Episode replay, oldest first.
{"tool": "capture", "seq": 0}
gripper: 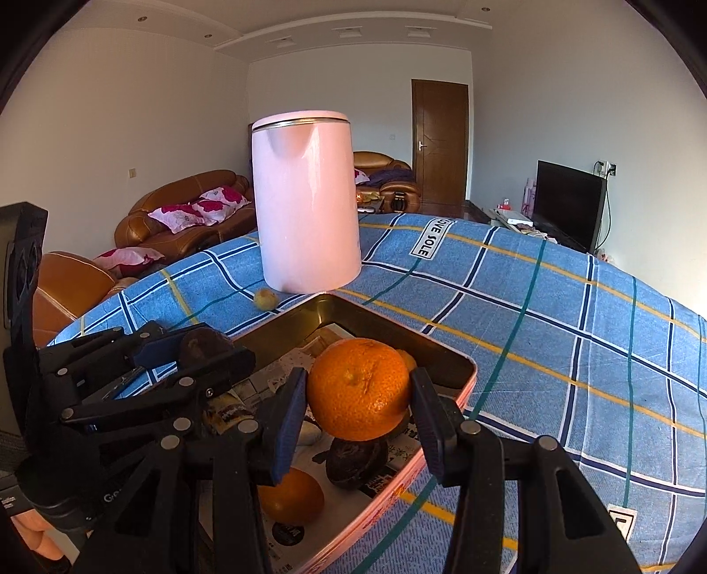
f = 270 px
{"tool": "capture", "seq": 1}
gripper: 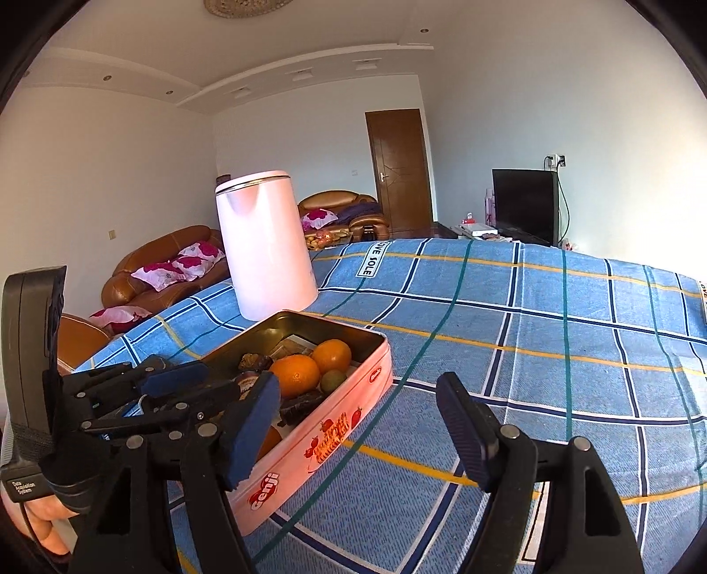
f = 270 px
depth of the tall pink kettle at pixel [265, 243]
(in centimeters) 35.9
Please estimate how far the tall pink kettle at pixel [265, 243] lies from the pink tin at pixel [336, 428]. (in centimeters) 27.4
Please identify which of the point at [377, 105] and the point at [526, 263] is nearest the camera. point at [526, 263]
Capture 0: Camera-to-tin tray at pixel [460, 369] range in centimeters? 17.0
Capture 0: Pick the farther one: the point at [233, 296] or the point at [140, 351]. point at [233, 296]
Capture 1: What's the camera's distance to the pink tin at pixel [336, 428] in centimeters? 18.0
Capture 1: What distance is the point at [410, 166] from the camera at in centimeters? 392.7
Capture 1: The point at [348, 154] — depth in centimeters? 378.3
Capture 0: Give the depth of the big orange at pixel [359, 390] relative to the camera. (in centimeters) 10.1
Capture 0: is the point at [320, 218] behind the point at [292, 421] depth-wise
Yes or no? yes
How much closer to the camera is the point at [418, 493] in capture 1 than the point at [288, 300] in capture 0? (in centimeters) 17.9
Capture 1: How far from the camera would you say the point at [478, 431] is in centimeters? 7.2
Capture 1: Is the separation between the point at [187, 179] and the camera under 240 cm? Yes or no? no
